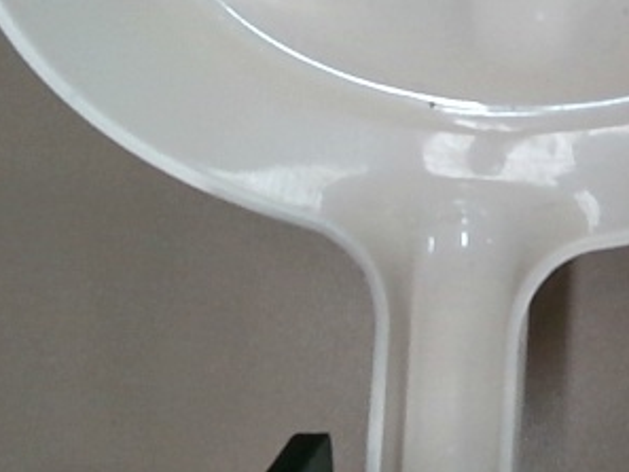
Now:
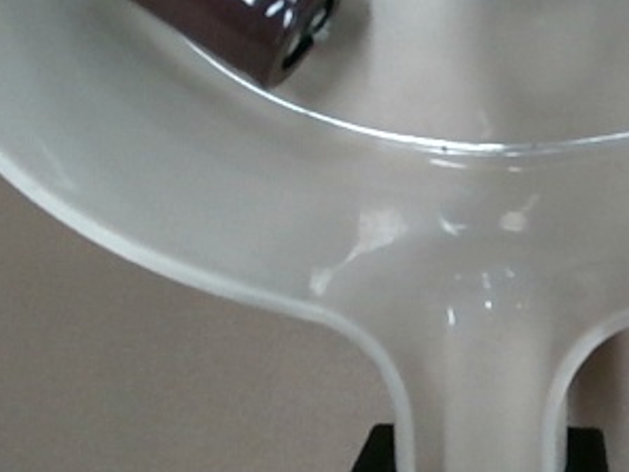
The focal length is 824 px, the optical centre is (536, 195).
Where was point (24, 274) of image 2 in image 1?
[73, 190]
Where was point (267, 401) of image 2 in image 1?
[293, 320]
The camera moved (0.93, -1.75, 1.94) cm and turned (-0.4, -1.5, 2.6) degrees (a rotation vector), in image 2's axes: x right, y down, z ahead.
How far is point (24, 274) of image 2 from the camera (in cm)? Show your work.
In image 1: (73, 190)
Lens distortion: small
With the camera's turn undone = (73, 190) rotated by (0.4, 1.5, -2.6) degrees = (101, 205)
Shift in x = 101 - 24 = 77 px
Pixels from centre = 101 - 536 = -435 px
Depth = (focal length * move right - pixels from centre * move ahead) / shift = (824 * 0.93 - (-435) * 1.94) / 77 = (766.32 - (-843.9)) / 77 = 1610.22 / 77 = 20.9 cm
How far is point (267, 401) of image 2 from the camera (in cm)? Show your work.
In image 1: (293, 320)
Lens distortion: small
With the camera's turn undone = (293, 320) rotated by (0.4, 1.5, -2.6) degrees = (322, 324)
Shift in y = 324 - 401 = -77 px
Pixels from centre = 324 - 195 = 129 px
Depth = (focal length * move down - pixels from centre * move ahead) / shift = (824 * (-1.75) - 129 * 1.94) / (-77) = (-1442 - 250.26) / (-77) = -1692.26 / (-77) = 22.0 cm
